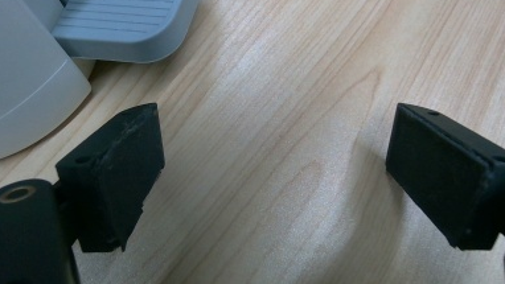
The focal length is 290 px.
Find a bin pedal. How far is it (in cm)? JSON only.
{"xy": [124, 15], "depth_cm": 9.0}
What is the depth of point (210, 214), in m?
0.10
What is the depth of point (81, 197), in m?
0.07
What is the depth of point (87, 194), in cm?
6.4
